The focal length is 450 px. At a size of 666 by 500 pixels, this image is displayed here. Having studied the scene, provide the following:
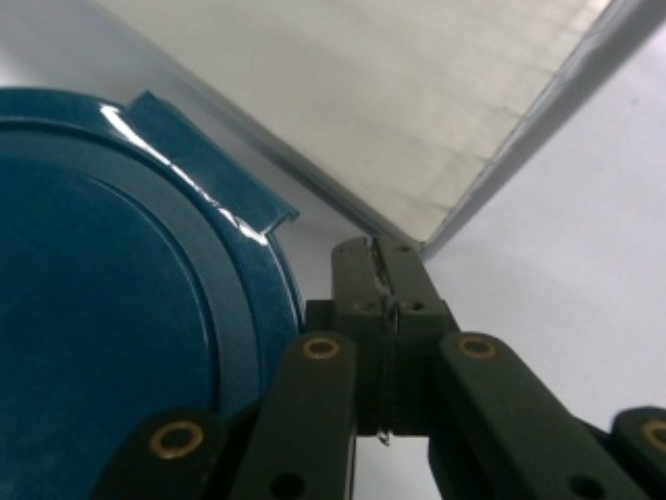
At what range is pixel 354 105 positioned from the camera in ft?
0.580

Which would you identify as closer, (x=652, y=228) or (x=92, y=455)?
(x=92, y=455)

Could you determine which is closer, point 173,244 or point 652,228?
point 173,244

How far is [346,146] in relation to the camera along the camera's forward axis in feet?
0.564

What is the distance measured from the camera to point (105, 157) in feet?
0.292

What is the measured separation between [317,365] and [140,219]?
4.6 cm

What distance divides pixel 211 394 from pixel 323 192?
11.0 centimetres

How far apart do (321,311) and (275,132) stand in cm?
10.2

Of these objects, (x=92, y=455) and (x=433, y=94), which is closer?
(x=92, y=455)

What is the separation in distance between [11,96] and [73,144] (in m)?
0.016

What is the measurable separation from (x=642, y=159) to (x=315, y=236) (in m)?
0.144

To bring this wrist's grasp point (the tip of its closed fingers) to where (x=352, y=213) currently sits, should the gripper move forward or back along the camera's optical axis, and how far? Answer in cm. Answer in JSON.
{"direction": "forward", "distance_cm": 6.7}

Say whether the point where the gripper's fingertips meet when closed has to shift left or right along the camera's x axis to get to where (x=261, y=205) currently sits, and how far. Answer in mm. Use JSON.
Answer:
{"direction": "left", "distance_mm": 23}

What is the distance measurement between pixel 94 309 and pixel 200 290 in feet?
0.066

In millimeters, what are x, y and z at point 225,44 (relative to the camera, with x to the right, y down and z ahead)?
(-43, -83, 182)

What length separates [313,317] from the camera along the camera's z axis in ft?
0.291

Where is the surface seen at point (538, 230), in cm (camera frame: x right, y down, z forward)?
(8.2, -0.8, 18.2)

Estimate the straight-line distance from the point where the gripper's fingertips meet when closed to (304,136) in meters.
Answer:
0.080

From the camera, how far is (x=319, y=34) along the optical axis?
0.606 feet

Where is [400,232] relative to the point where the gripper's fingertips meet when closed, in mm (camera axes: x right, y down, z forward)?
(16, -13, 53)

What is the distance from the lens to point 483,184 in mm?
171

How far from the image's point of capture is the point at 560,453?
5.0 cm

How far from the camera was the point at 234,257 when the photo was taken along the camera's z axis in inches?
3.50

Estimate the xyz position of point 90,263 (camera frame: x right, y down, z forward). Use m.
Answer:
(-0.047, 0.003, 0.086)

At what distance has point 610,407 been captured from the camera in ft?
0.543
